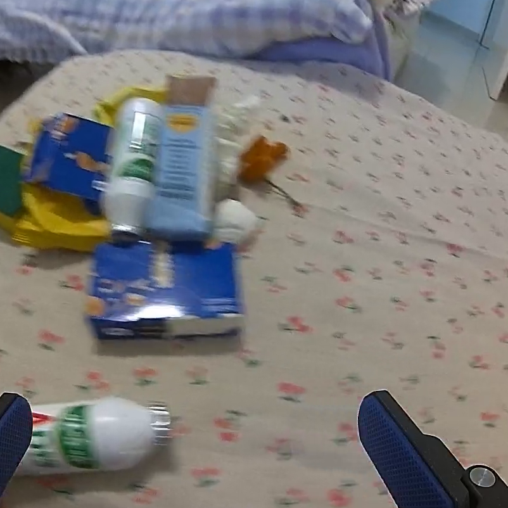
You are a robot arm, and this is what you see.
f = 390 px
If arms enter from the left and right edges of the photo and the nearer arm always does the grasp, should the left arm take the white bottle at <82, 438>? yes
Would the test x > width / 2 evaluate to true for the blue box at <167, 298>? no
